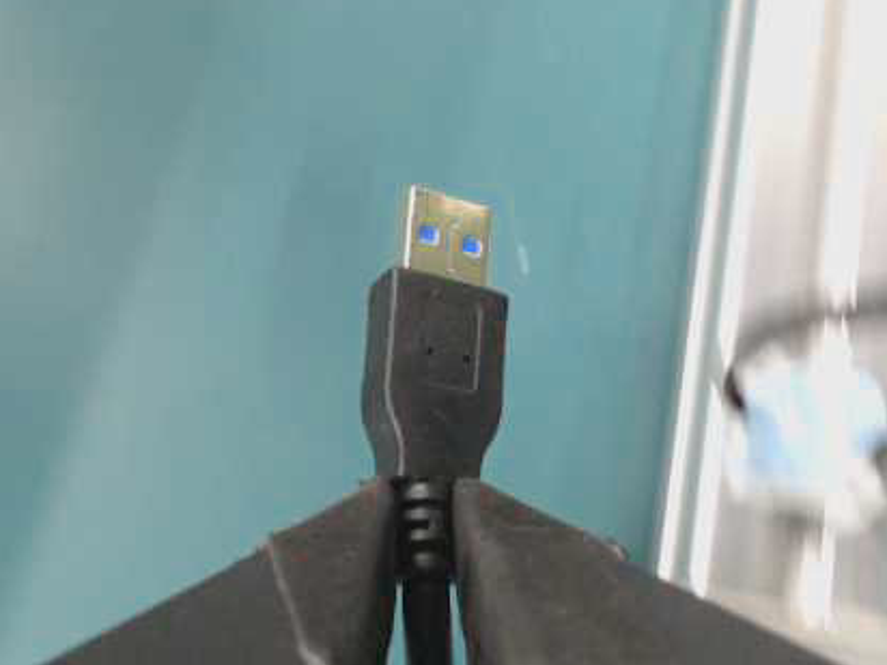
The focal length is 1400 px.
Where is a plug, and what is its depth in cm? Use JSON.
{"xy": [433, 362], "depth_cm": 16.5}
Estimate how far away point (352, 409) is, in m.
0.229
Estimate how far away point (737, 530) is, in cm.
19.7
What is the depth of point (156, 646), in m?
0.090
